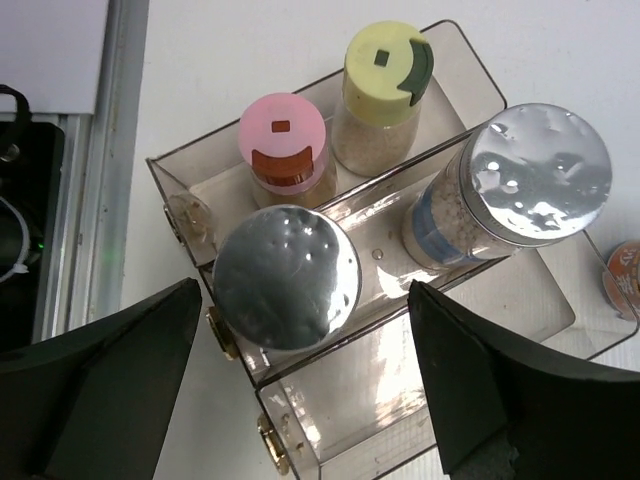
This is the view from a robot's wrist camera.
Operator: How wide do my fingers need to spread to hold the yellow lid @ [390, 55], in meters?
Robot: Maybe 0.045m.
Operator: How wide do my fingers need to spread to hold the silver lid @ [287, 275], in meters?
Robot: Maybe 0.056m.
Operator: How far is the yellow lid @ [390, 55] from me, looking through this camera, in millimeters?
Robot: Looks like 206mm.
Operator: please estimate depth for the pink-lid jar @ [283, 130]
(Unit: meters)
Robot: Somewhere near 0.201m.
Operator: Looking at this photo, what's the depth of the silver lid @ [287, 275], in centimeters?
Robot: It's about 15.0cm away.
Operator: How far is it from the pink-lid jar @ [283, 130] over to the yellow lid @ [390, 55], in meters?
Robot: Somewhere around 0.070m.
